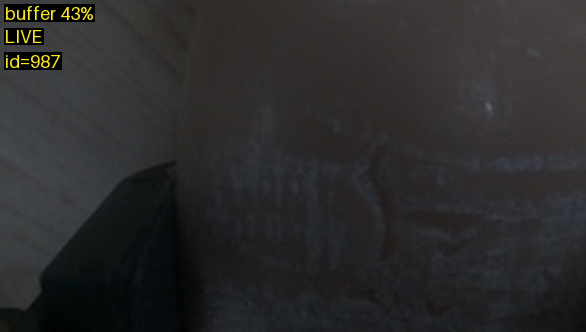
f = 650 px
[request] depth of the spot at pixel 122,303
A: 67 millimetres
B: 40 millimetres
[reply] A
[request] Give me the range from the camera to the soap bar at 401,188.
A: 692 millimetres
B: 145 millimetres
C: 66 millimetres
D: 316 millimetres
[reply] C
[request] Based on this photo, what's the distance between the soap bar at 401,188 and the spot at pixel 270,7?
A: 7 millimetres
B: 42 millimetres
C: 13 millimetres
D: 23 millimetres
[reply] D
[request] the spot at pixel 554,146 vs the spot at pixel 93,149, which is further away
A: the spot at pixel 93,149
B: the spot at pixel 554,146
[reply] A
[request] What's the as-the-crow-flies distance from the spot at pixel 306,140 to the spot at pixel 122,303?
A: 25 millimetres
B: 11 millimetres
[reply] A
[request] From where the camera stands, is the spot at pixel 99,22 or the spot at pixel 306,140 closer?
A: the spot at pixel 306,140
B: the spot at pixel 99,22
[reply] A
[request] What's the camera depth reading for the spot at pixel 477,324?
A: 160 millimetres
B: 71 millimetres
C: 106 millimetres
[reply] B
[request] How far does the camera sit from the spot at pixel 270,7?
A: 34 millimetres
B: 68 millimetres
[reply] B
